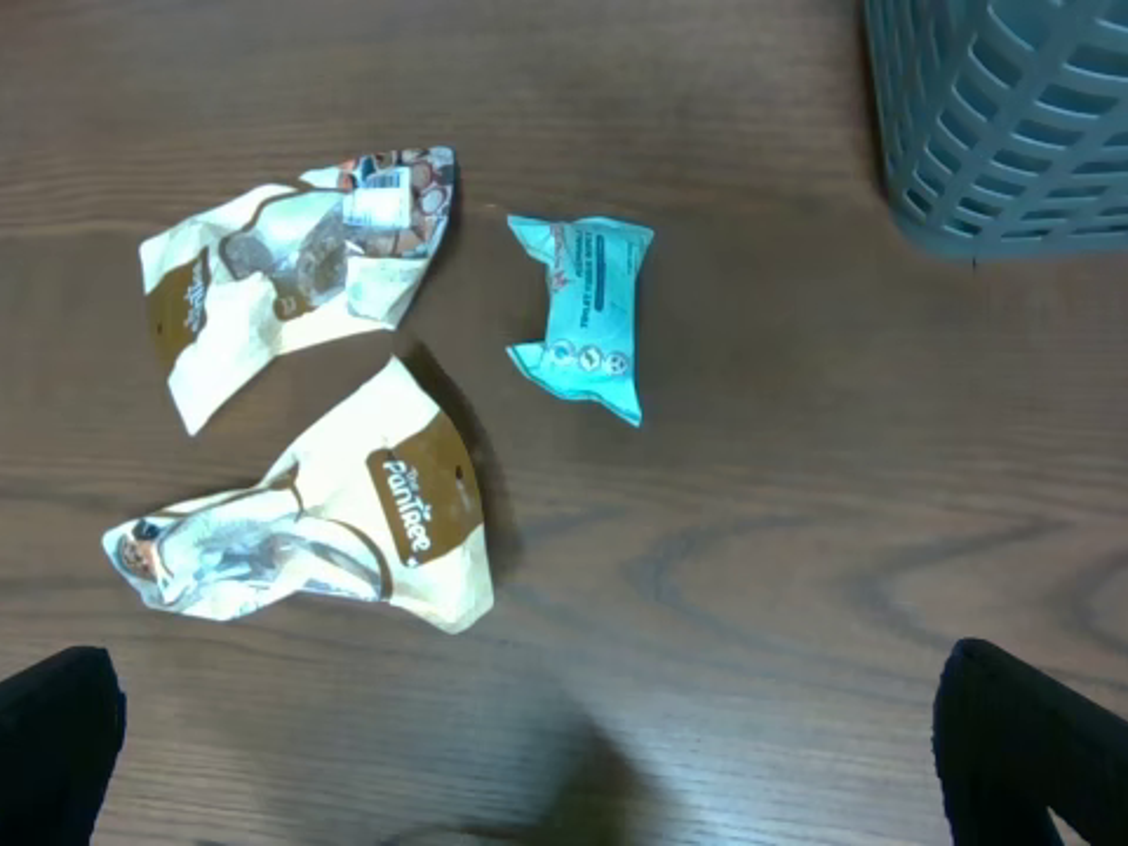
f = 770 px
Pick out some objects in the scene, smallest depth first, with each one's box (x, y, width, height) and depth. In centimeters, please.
1. light blue wrapper: [508, 216, 145, 209]; 40.5 cm
2. white and brown wrapper: [103, 360, 391, 272]; 42.5 cm
3. white and brown wrapper: [139, 148, 317, 287]; 46.9 cm

